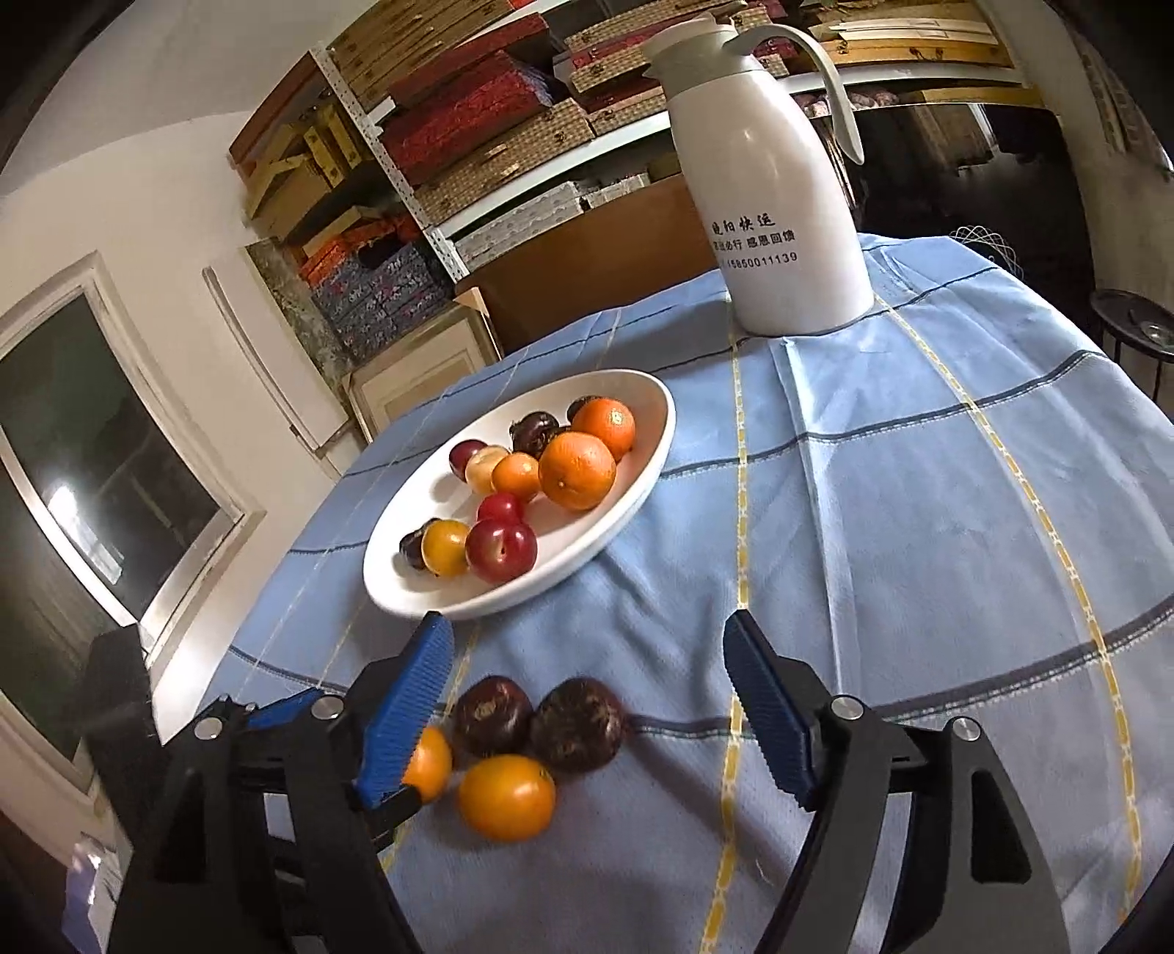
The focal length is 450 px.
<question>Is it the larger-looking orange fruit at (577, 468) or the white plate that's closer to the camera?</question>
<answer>the larger-looking orange fruit</answer>
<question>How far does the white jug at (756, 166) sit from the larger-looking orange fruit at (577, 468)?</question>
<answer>0.276 m</answer>
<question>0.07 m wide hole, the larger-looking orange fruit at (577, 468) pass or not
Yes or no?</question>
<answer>yes</answer>
